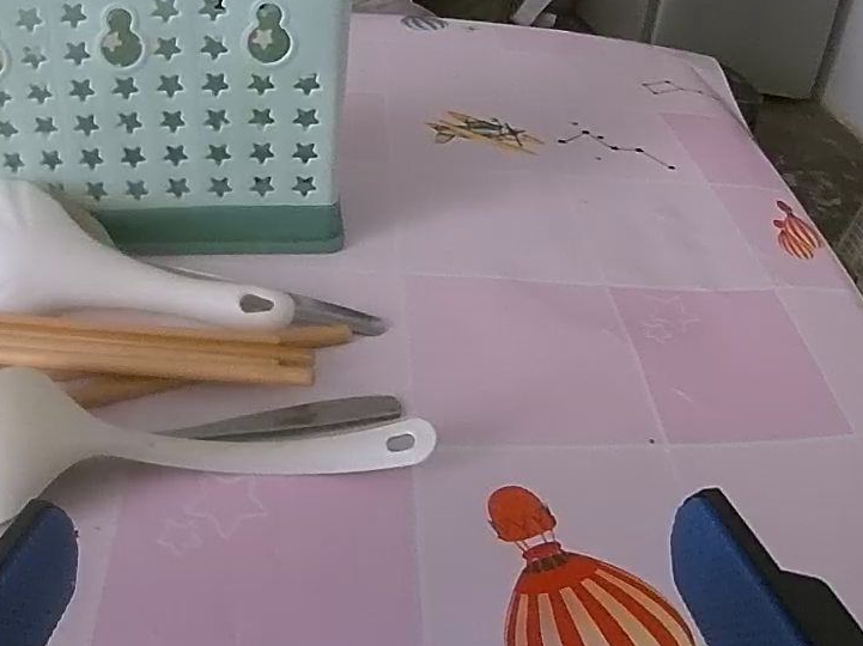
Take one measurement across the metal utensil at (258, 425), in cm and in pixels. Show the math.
True span ~ 8.1 cm
Endpoints: (174, 436), (402, 408)
Span in pixels = sqrt((402 - 174)**2 + (436 - 408)**2) = 230 px
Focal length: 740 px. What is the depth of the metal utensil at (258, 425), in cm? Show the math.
Depth = focal length * true span / span in pixels = 740 * 8.1 / 230 = 26.1 cm
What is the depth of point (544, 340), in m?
0.30
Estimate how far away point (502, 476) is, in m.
0.24
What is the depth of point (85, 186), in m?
0.30
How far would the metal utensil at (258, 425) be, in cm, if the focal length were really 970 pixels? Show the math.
Depth = focal length * true span / span in pixels = 970 * 8.1 / 230 = 34.2 cm
